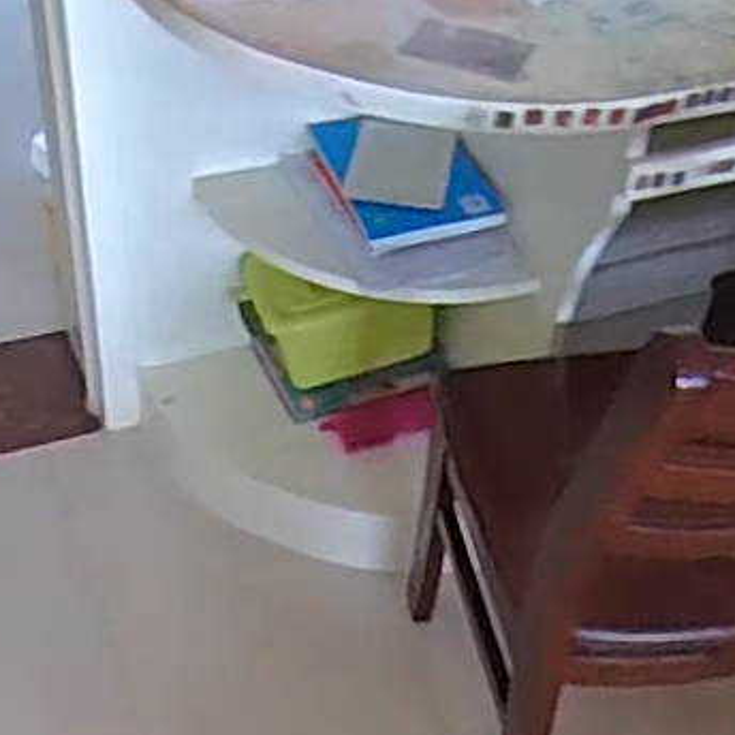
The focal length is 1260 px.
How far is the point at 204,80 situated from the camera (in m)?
1.643

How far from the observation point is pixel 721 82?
51.14 inches

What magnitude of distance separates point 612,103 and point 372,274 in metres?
0.467

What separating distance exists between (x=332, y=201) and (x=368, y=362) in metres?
0.236

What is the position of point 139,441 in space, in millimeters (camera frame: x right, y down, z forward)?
(-342, 111, 1892)

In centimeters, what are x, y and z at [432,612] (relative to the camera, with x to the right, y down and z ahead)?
(9.0, 33.8, 172.7)

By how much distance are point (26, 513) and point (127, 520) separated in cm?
15.0

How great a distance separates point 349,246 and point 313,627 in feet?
1.759

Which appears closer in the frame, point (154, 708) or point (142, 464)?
point (154, 708)

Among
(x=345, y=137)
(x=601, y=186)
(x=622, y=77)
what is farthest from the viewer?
(x=345, y=137)

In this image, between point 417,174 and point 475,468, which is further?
point 417,174

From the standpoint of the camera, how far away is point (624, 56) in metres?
1.332

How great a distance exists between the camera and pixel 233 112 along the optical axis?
5.546ft

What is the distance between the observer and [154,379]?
186.2cm

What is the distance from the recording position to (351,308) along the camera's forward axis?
1.709m

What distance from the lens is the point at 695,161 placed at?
140.5 cm

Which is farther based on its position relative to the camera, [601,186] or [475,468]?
[601,186]

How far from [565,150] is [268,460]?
615 millimetres

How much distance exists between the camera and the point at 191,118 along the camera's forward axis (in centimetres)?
167.4

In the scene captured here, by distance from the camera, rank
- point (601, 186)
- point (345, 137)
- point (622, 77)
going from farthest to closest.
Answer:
point (345, 137)
point (601, 186)
point (622, 77)

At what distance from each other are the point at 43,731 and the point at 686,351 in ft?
3.698

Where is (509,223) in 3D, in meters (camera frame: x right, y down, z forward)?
(0.181, -0.184, 1.618)

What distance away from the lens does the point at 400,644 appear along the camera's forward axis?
172.4 cm
